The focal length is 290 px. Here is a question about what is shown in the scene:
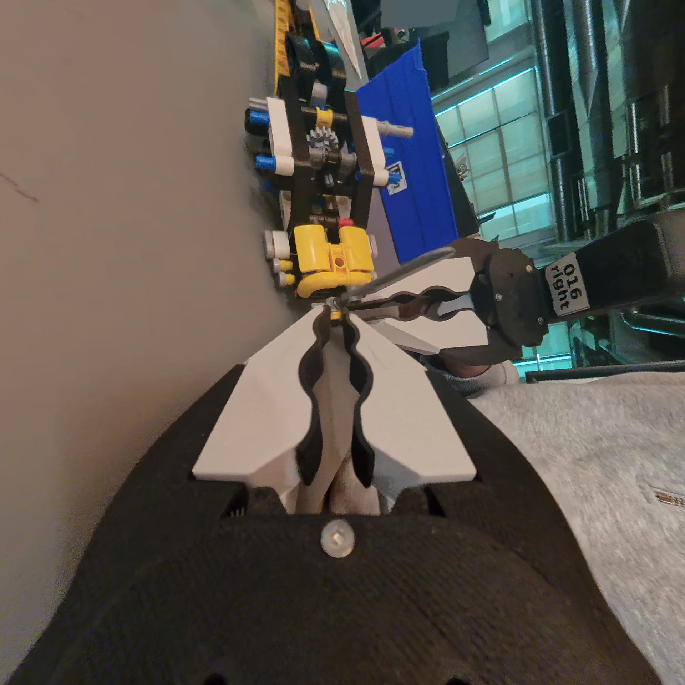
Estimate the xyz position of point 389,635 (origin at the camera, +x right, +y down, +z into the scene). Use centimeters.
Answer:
(0.7, 4.1, 4.0)

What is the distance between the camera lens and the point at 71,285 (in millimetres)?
75

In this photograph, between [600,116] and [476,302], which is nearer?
[476,302]

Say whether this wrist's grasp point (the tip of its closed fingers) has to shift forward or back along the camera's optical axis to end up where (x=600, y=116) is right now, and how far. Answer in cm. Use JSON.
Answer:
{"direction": "forward", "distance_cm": 371.0}

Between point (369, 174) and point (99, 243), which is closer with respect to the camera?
point (99, 243)

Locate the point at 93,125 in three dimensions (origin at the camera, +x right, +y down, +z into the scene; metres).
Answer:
(-0.076, -0.066, 0.087)

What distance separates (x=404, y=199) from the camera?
469 mm

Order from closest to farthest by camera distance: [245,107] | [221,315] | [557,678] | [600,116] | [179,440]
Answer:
[557,678]
[179,440]
[221,315]
[245,107]
[600,116]

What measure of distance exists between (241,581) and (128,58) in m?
0.161

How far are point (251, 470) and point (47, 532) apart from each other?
1.79 inches

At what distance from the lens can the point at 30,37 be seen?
0.077 meters

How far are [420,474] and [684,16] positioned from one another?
5.268 m

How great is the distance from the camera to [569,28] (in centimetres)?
392.5

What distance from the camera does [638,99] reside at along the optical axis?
126.26 inches

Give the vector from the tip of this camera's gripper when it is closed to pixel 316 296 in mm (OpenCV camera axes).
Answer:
(-14, -11, 4)

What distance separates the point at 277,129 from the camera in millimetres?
129

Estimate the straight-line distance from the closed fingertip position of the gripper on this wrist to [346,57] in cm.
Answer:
50.5

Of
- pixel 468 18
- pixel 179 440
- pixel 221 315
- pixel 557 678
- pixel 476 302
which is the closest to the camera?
pixel 557 678

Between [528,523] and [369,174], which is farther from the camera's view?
[369,174]

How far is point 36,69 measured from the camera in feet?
0.251

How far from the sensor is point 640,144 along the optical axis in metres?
3.257

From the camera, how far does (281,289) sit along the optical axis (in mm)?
163

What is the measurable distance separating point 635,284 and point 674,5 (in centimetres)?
521.3

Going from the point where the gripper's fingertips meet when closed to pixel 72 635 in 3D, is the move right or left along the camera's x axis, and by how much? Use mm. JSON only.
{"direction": "left", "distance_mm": 40}

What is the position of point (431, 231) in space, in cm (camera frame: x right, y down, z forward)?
(14.7, -18.3, 47.3)

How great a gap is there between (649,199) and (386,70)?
4.480 metres

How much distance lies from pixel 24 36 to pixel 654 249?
257mm
